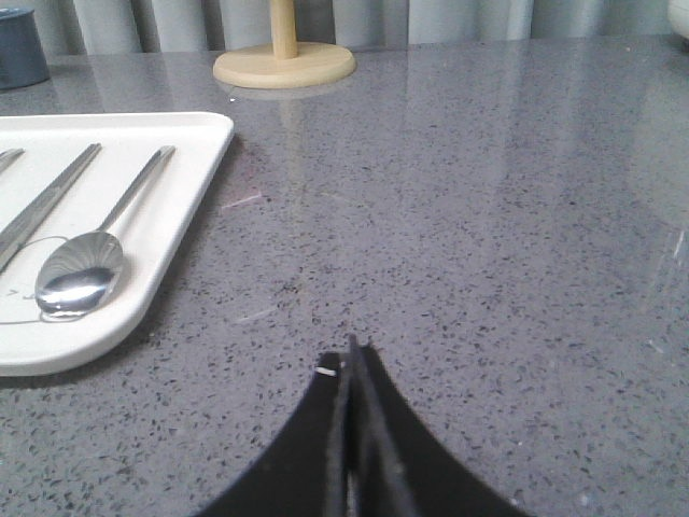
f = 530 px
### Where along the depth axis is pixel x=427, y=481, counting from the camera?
6.7 centimeters.

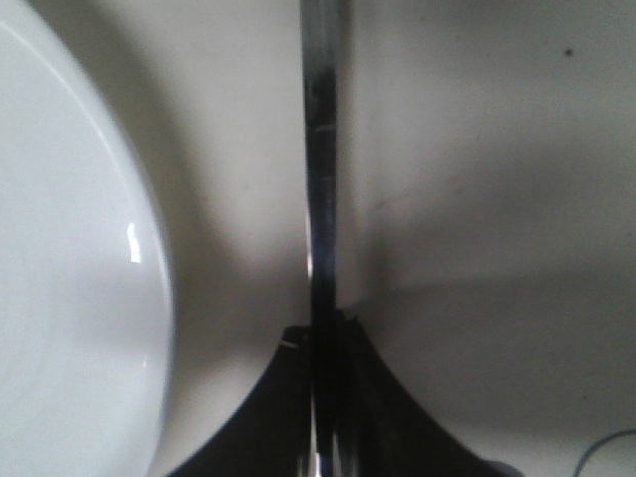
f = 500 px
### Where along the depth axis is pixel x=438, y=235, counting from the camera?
11.8 centimeters.

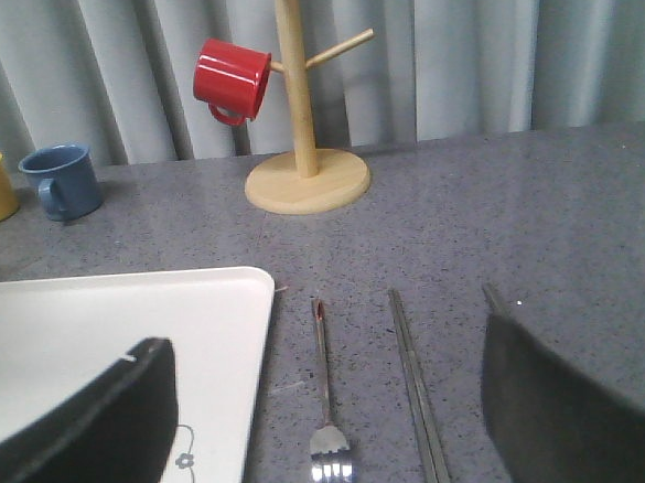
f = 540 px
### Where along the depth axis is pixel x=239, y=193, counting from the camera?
63.8 centimeters.

